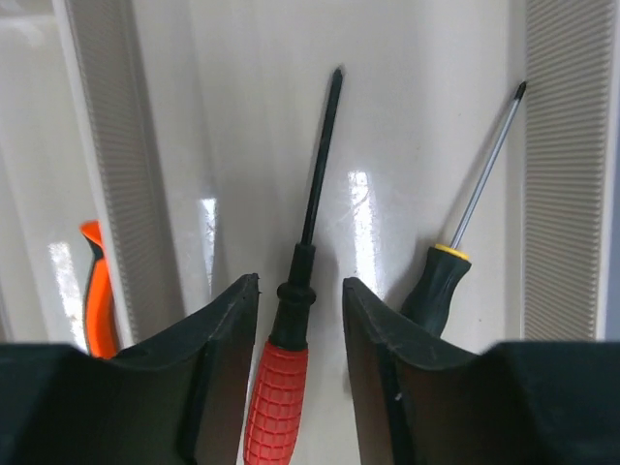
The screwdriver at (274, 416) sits 15 centimeters from the camera.
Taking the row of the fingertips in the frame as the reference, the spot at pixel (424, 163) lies above it.
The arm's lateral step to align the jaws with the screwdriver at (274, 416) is 1 centimeter to the left.
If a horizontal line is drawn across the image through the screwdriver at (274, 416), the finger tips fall above it.
